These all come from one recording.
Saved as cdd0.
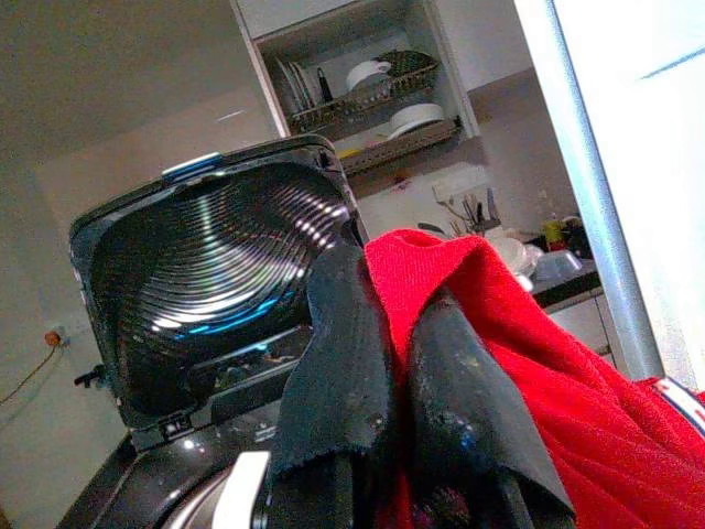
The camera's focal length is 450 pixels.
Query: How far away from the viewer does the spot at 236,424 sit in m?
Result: 0.790 metres.
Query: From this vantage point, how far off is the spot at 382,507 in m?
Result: 0.059 metres.
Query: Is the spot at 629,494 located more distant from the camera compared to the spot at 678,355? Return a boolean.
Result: False
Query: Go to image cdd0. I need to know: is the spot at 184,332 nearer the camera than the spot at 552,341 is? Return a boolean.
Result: False
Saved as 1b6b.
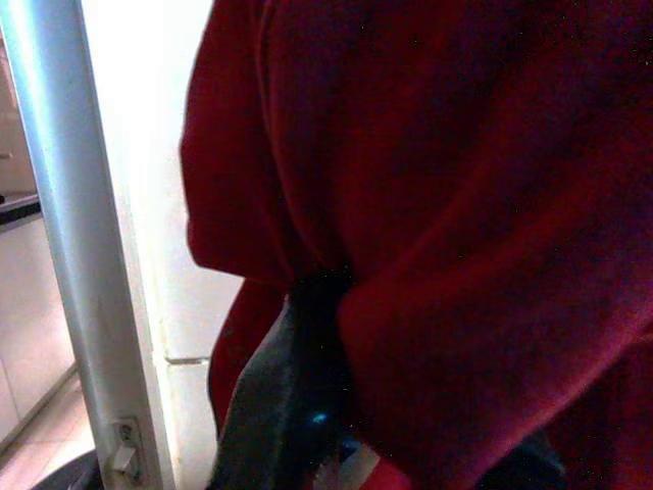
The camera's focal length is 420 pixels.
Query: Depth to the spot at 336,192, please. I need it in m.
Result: 0.065 metres.
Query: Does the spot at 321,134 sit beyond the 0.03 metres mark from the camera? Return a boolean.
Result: True
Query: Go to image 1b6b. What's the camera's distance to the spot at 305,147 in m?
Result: 0.065 metres.
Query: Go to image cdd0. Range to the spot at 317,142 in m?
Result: 0.811 metres.
